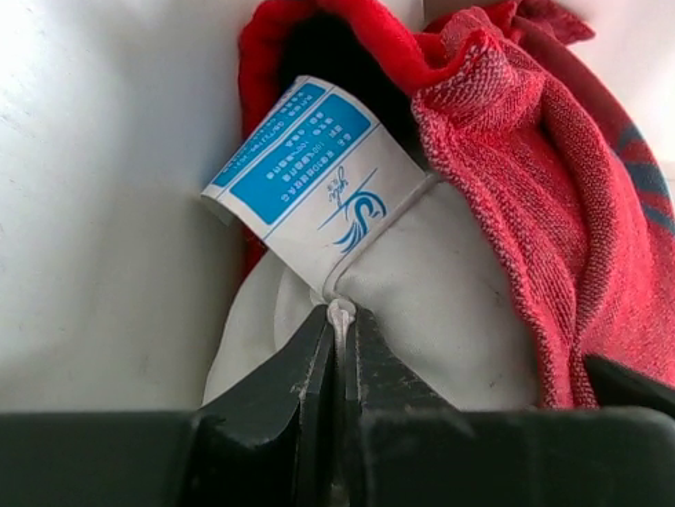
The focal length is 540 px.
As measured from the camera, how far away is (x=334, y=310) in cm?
13.4

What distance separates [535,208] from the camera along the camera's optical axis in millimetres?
140

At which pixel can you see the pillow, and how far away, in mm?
(451, 291), 138 mm

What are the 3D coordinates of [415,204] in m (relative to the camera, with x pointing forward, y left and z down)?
(0.147, -0.021, -0.013)

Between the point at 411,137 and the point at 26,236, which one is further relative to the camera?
the point at 411,137

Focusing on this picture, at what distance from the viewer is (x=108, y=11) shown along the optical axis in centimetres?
10.7

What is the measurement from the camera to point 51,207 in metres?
0.10

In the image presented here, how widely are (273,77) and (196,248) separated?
5.8 centimetres

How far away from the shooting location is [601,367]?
0.15 meters

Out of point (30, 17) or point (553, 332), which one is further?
point (553, 332)

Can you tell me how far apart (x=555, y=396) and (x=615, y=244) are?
0.154 feet

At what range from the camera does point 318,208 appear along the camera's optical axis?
0.475 ft

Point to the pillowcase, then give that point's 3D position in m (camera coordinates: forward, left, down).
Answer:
[568, 194], at (0.150, -0.066, -0.017)

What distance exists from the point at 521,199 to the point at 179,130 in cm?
9.0

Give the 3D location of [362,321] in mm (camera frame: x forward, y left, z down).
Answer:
(126, -6, 16)

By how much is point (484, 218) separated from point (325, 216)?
41mm

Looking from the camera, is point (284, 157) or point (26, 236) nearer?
point (26, 236)

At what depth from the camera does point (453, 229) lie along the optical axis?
14.4cm

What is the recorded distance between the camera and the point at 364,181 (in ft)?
0.48
